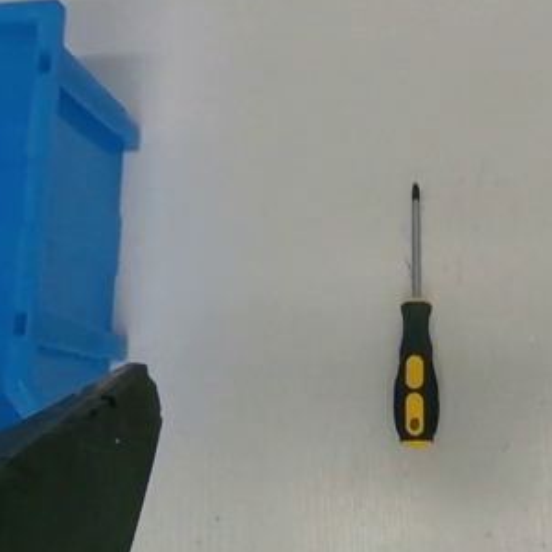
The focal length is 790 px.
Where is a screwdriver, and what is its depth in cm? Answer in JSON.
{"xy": [414, 376], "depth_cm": 43.9}
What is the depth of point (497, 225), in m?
0.476
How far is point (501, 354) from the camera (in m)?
0.461
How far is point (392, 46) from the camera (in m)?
0.505
